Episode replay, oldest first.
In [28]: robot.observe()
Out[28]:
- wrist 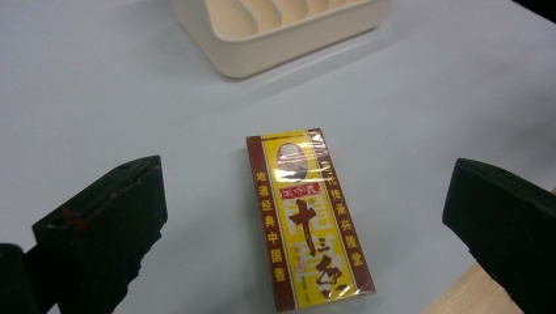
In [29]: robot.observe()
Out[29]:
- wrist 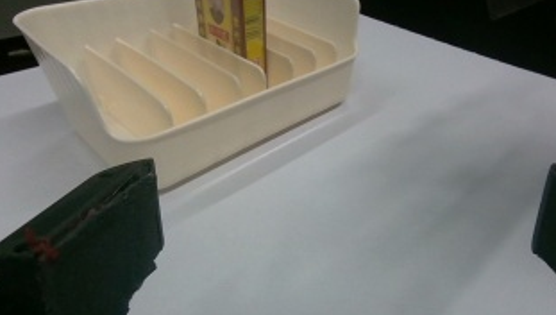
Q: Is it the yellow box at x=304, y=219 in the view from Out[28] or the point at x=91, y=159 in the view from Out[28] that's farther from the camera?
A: the point at x=91, y=159 in the view from Out[28]
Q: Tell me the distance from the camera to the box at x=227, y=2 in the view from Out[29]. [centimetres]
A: ~28.3 cm
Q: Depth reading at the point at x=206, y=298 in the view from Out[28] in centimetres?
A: ~17.7 cm
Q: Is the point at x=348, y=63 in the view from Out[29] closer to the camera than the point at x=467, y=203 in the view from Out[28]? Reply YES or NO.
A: NO
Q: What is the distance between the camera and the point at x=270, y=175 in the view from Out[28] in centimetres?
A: ~19.8 cm
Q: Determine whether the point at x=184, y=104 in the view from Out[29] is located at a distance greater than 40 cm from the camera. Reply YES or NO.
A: NO
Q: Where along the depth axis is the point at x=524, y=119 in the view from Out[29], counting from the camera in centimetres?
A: ~34.8 cm
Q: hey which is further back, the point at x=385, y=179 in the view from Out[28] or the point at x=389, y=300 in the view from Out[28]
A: the point at x=385, y=179 in the view from Out[28]
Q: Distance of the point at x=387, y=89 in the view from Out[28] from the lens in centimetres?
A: ~28.8 cm
